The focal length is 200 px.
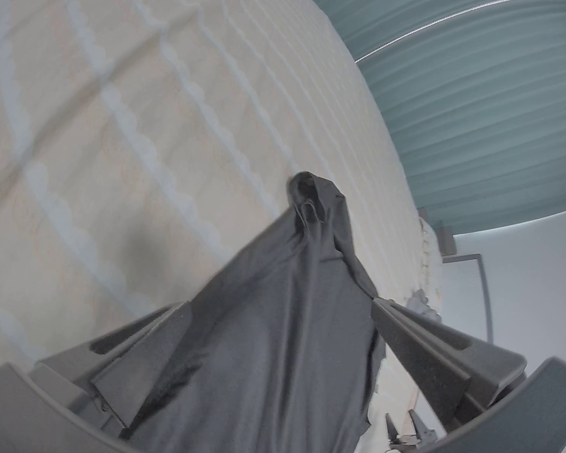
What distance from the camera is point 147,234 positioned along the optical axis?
123 millimetres

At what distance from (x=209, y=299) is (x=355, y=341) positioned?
0.294 metres

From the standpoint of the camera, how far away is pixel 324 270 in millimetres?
264

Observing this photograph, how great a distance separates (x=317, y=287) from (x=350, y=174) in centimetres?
25.4

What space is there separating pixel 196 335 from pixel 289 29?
58.7cm

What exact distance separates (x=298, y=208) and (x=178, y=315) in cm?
17.3

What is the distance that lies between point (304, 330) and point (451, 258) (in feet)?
5.843

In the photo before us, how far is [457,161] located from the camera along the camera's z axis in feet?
3.762

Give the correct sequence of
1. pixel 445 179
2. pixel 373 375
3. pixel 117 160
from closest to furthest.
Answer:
pixel 117 160, pixel 373 375, pixel 445 179

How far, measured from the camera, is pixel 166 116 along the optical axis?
0.445 ft

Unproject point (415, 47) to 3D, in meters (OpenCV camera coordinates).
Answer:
(0.879, -1.136, 0.814)

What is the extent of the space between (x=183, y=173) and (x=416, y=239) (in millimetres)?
1218

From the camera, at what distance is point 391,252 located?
55.4 centimetres

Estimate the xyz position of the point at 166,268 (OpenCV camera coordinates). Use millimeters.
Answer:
(-85, 32, 130)

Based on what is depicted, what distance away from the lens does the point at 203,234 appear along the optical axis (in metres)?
0.154

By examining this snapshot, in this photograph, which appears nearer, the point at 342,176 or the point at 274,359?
the point at 274,359

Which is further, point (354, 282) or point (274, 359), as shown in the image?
point (354, 282)

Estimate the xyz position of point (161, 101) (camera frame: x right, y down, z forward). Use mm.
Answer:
(-105, -106, 132)

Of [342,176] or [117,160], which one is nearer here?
[117,160]

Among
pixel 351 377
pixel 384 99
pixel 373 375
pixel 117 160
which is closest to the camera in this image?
pixel 117 160

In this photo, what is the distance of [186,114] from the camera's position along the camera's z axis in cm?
15.0

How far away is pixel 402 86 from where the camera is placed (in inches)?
40.63

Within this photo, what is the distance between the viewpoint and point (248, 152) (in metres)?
0.199
